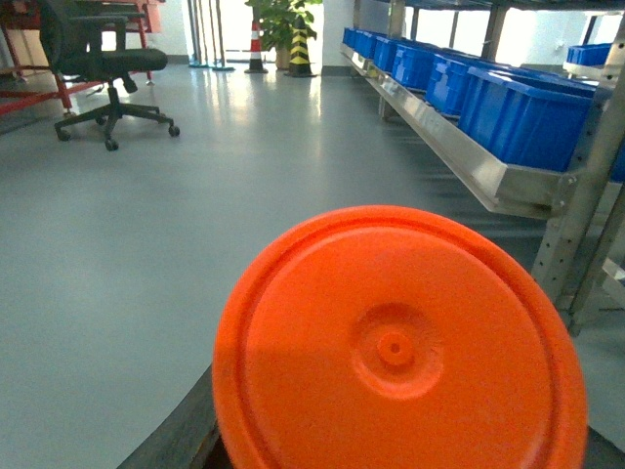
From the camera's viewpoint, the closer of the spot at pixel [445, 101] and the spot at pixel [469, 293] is the spot at pixel [469, 293].
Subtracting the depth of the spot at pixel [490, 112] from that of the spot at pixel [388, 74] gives 39.6 inches.
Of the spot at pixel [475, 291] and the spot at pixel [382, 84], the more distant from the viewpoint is the spot at pixel [382, 84].
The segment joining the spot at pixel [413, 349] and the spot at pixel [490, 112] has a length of 40.6 inches.
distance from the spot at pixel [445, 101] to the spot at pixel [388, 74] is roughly 29.9 inches
